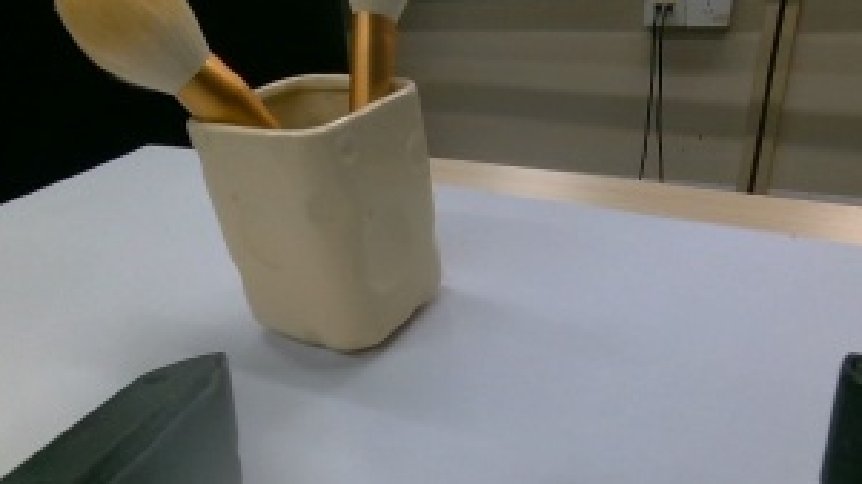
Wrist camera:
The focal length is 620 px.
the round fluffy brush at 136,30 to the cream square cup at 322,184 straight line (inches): 3
